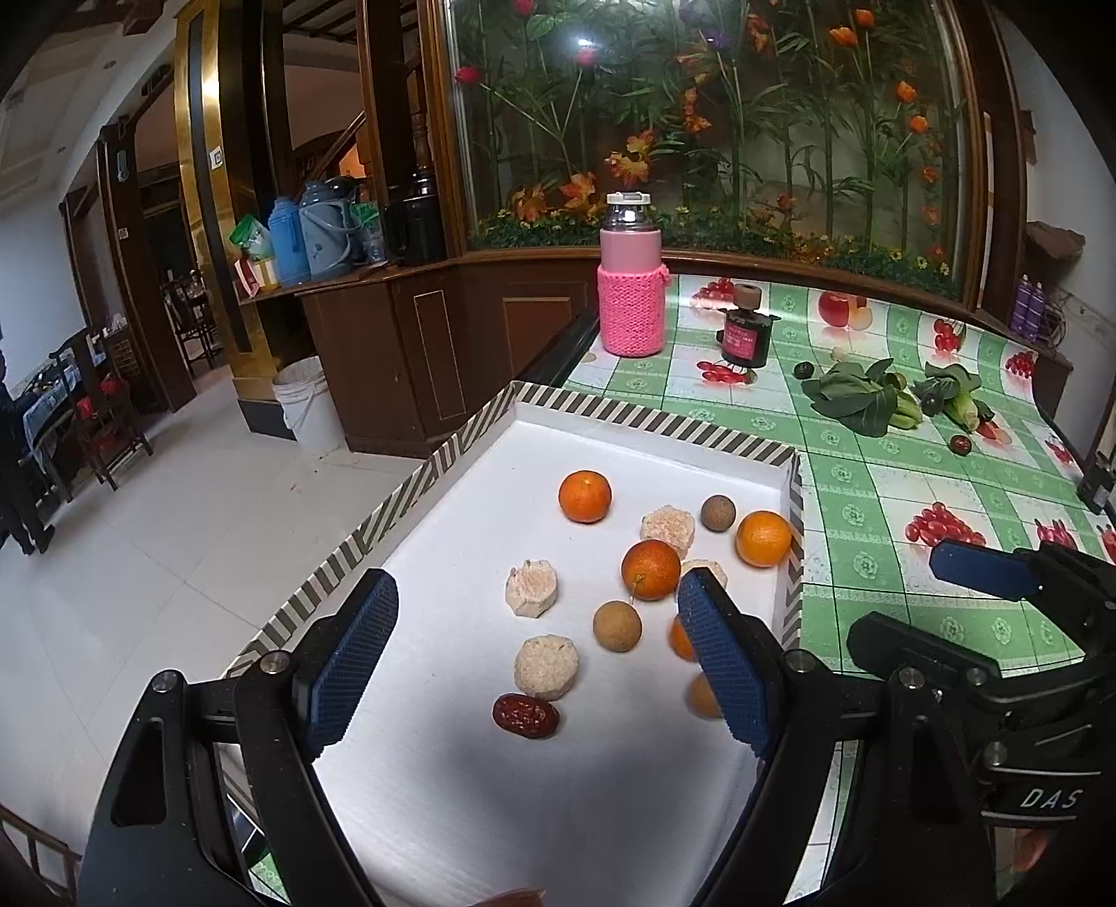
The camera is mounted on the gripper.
A grasp on the orange at pixel [583, 492] requires a jaw opening of about 0.031 m.
The pink knitted bottle at pixel [633, 278] sits 0.415 m from the camera.
